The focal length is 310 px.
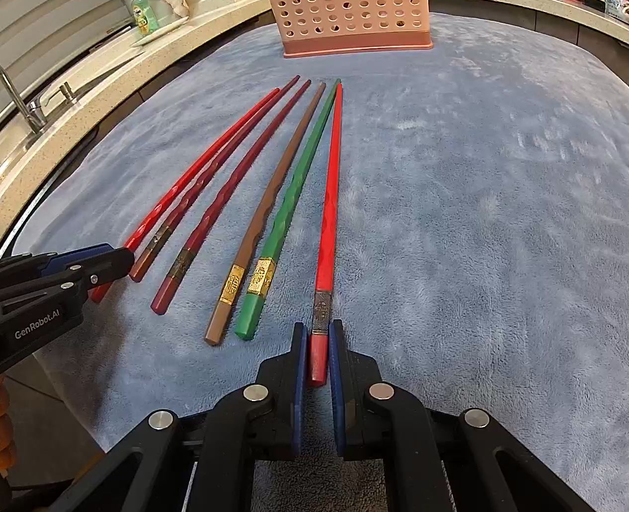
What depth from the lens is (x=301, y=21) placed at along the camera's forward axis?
0.948 ft

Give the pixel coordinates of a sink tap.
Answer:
[12, 91]

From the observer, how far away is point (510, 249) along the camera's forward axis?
0.127m

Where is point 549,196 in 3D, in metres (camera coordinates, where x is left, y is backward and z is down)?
(-0.135, -0.137, -0.035)

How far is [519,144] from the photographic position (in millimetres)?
165

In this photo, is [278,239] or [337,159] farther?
[337,159]

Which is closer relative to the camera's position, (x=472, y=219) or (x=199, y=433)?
(x=199, y=433)

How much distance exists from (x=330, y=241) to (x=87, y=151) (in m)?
0.438

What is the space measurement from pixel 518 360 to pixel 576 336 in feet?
0.109

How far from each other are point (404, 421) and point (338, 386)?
0.024m

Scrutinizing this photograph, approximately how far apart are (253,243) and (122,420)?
11.8 centimetres

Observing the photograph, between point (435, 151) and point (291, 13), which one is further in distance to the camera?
point (291, 13)

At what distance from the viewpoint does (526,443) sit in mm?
79

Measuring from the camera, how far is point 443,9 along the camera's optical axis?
0.513 meters

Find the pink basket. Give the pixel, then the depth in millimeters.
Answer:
(348,3), 257 millimeters

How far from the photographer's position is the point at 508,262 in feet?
0.405

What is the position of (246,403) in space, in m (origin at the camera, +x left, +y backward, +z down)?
(0.018, -0.072, 0.038)

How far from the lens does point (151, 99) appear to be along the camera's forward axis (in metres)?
0.372

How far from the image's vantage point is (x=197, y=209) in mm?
190
